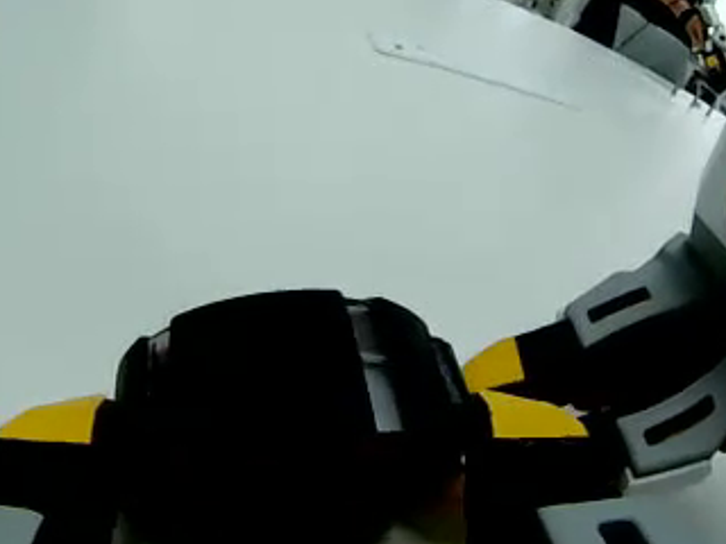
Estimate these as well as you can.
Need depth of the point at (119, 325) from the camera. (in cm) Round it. 17cm
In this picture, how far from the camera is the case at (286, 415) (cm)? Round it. 8cm
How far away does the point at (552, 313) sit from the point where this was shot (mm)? 259mm
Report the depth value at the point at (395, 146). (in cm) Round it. 32cm
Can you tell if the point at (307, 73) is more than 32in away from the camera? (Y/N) N
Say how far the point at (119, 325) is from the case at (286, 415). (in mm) 115mm
